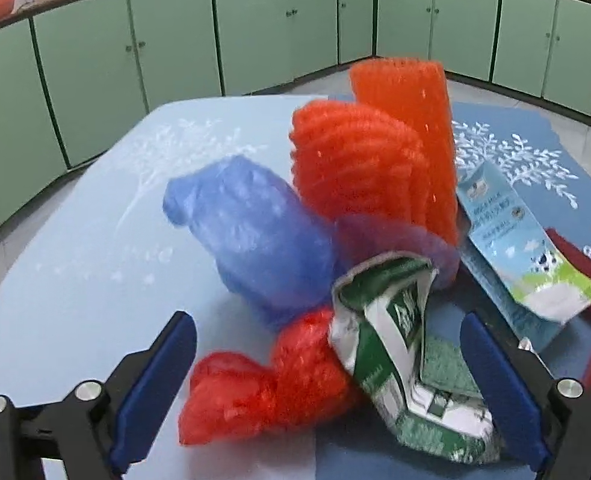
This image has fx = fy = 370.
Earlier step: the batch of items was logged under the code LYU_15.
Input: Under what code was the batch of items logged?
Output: The batch was logged under the code LYU_15.
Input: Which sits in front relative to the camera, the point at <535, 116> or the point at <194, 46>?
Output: point at <535, 116>
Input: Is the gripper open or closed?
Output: The gripper is open.
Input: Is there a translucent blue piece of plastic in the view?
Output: Yes, there is a translucent blue piece of plastic.
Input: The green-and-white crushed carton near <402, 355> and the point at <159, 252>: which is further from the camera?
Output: point at <159, 252>
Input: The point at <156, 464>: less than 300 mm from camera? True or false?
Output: True.
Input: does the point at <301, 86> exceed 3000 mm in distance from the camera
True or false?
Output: False.
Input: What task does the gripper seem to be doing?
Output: It seems to be picking up or sorting crumpled packaging and plastic from a table.
